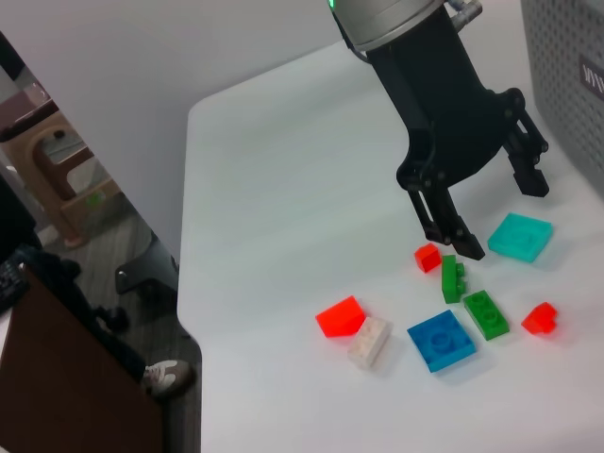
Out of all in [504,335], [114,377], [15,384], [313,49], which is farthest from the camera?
[114,377]

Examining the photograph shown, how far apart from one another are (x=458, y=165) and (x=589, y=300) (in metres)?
0.117

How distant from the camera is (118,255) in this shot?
1.848 meters

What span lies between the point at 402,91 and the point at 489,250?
14.5cm

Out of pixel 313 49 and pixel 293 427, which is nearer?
pixel 293 427

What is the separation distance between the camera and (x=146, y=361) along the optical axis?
143.5cm

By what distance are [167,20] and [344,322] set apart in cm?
48.1

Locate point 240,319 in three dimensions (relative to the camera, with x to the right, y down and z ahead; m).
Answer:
(-0.054, 0.072, 0.458)

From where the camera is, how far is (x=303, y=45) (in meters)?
0.741

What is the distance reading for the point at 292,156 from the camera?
593 mm

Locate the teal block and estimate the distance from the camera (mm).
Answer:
(519, 237), 402 mm

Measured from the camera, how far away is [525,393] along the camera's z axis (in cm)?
33.2

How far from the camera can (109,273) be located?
1.794 m

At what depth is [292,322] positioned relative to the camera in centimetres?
43.5

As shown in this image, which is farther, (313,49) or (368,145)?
(313,49)

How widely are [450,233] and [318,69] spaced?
0.389 meters

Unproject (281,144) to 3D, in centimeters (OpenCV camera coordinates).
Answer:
(-2.8, -9.2, 61.7)

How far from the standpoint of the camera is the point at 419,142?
1.176 feet
